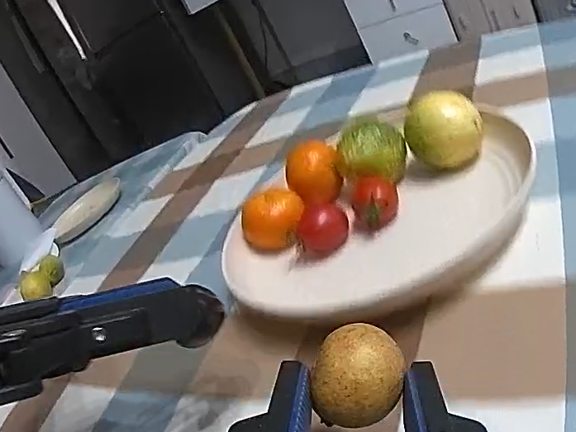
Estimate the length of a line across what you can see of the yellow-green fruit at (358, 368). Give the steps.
Real size ≈ 2.6 cm
Opposite edges: (346, 426), (368, 325)
Size in the image = sqrt((368 - 346)^2 + (426 - 325)^2) = 103 px
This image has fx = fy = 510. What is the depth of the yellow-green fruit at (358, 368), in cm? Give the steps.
Depth = focal length * real size / size in the image = 510 * 2.6 / 103 = 12.9 cm
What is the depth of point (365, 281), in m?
0.272
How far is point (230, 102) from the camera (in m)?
2.155
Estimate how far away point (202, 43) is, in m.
2.001
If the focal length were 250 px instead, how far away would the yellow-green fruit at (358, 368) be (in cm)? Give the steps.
Depth = focal length * real size / size in the image = 250 * 2.6 / 103 = 6.3 cm
